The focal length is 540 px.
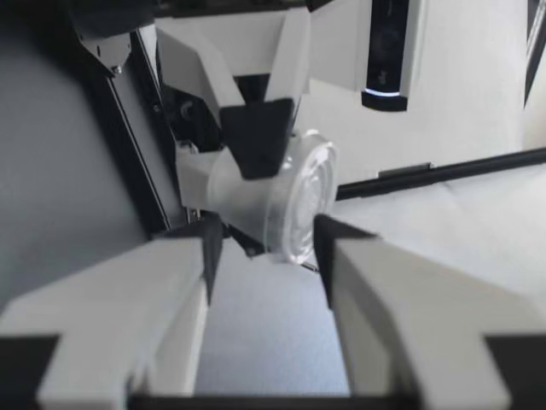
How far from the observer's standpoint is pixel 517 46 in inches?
37.03

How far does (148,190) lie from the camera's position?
0.520 metres

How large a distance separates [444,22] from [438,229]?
1.143 ft

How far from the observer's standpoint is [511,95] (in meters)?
0.974

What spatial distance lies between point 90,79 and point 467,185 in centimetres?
73.2

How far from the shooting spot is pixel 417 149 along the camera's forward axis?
98.8 cm

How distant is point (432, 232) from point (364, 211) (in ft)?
0.400

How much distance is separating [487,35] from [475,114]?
135 millimetres

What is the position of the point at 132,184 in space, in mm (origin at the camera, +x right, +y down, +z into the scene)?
(-128, -26, 507)

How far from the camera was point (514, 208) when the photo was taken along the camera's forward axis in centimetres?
94.9

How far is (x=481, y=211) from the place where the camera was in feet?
3.129

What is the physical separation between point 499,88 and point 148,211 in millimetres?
714

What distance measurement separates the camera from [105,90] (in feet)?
1.448

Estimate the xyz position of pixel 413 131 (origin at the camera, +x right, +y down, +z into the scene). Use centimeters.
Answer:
(25.6, -14.5, 97.4)

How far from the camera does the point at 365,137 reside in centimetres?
96.3

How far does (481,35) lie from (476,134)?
17.4 centimetres

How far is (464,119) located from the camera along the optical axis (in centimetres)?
97.8

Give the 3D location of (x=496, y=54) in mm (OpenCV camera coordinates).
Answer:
(392, -275, 940)
